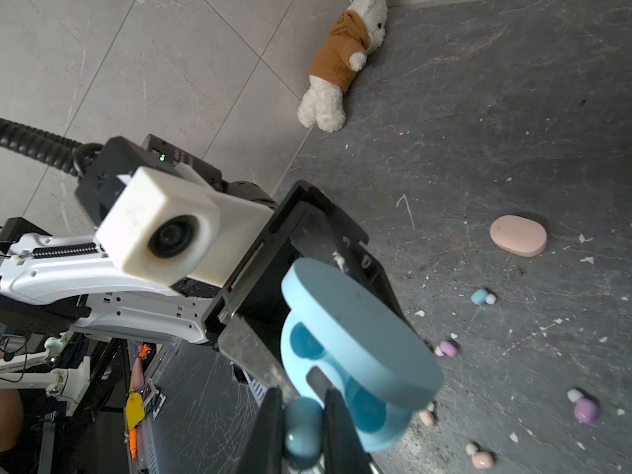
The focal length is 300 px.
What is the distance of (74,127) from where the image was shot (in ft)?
1.856

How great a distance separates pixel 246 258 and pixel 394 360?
0.343 feet

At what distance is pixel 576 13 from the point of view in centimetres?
45.0

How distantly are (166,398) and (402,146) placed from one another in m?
0.819

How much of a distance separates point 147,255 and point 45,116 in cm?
66.0

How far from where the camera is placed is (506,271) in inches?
15.64

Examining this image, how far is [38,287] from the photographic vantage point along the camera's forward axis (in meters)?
0.293

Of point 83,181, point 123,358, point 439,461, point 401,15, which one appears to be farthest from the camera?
point 123,358

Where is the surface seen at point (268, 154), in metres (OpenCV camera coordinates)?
(-0.136, -0.216, 0.827)

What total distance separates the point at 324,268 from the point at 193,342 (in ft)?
1.531

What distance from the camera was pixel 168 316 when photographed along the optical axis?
455mm

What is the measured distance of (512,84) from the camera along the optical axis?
476 mm

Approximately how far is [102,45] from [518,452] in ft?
2.818

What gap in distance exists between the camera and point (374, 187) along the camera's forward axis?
1.908 ft

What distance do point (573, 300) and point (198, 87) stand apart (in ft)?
2.444

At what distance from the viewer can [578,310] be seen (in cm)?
34.3

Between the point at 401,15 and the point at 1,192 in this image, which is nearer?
the point at 1,192

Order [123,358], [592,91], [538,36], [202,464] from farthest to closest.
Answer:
[123,358] > [202,464] > [538,36] > [592,91]

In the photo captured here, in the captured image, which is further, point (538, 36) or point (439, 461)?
point (538, 36)

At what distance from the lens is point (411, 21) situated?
26.49 inches

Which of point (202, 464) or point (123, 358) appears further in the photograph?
point (123, 358)

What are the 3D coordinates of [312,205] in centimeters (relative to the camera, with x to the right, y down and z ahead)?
(-0.2, -1.5, 15.5)

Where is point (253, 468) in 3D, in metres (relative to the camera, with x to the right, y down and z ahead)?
(-0.014, 0.047, 0.065)
